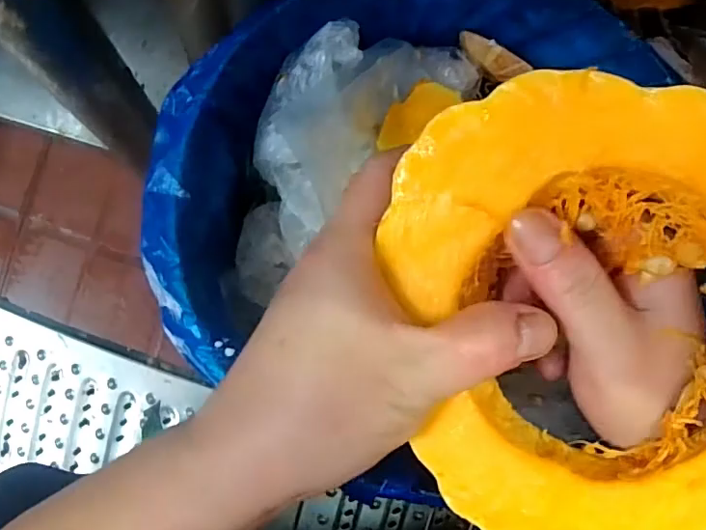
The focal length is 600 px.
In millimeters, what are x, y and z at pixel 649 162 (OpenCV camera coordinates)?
(83, -31, 153)

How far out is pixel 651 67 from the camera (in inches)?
11.95

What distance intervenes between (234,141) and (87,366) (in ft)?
1.334

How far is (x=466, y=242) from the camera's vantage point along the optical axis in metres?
0.178

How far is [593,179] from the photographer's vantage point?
6.67 inches

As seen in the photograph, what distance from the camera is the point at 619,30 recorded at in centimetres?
30.3

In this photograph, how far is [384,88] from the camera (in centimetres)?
33.6

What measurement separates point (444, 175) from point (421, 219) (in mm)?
15

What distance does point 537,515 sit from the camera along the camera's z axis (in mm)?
173

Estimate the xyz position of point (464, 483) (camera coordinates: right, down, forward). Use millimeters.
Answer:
(35, 71, 183)

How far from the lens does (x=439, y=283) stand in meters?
0.182

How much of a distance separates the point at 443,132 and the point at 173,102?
17.2cm

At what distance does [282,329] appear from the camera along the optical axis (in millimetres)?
175

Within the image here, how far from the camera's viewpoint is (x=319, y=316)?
0.171 m

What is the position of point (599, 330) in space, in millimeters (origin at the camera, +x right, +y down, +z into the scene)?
(73, 19, 166)
